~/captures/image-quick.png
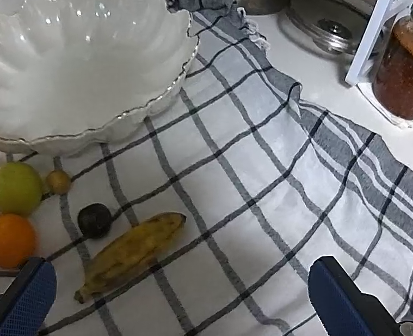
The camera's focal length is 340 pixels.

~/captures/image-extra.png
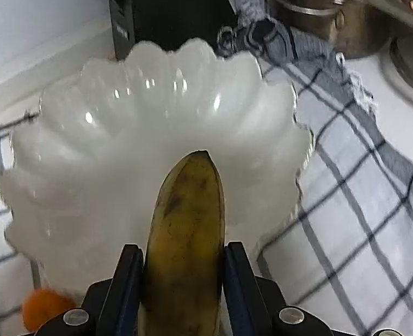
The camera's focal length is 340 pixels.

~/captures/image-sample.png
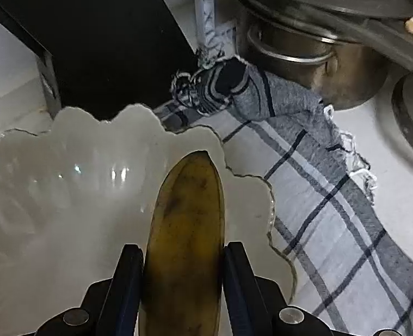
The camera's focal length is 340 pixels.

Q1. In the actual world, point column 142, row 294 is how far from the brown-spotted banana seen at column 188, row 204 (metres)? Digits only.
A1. 0.035

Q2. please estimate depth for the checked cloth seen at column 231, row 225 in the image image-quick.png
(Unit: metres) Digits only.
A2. 0.291

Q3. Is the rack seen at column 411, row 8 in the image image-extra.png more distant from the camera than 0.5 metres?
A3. no

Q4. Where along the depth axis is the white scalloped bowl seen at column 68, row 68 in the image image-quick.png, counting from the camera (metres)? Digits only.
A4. 0.383

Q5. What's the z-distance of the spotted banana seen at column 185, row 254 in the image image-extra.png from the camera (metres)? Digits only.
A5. 0.108

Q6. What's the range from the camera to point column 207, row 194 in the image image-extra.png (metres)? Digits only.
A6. 0.119

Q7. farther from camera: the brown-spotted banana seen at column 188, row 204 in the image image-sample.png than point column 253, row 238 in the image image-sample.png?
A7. no

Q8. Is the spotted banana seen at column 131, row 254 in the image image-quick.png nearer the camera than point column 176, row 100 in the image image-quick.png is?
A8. yes

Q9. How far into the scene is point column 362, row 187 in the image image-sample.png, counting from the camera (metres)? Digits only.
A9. 0.287

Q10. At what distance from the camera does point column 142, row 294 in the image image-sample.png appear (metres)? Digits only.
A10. 0.107

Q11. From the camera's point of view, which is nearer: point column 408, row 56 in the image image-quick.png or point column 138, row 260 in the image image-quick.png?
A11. point column 138, row 260 in the image image-quick.png

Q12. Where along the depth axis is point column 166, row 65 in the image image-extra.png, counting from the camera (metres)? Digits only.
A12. 0.364

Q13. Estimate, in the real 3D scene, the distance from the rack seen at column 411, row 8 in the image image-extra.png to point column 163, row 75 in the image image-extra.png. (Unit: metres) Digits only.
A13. 0.292

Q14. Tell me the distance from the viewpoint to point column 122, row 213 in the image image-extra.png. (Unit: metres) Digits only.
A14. 0.313

